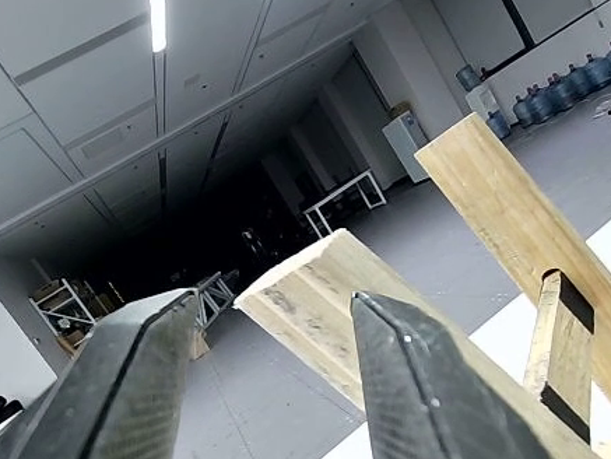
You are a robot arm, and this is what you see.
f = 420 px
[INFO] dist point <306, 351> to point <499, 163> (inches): 5.5
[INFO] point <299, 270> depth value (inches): 4.2
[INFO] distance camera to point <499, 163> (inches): 8.0
